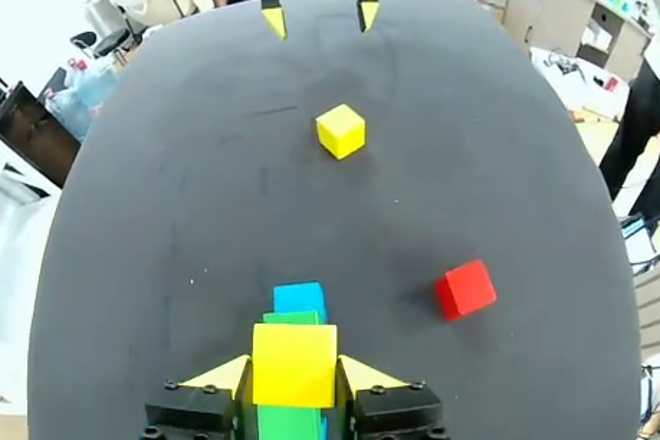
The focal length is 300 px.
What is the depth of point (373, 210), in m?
0.239
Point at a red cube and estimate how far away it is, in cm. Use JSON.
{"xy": [466, 289], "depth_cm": 17.4}
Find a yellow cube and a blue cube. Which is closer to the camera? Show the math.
Yellow cube: at (294, 354), depth ≈ 10.5 cm
Blue cube: at (299, 296), depth ≈ 19.1 cm
Comparison: 10.5 < 19.1
Closer to the camera: yellow cube
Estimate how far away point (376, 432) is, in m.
0.069
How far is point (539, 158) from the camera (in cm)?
22.7
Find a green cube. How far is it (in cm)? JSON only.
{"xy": [286, 429], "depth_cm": 13.5}
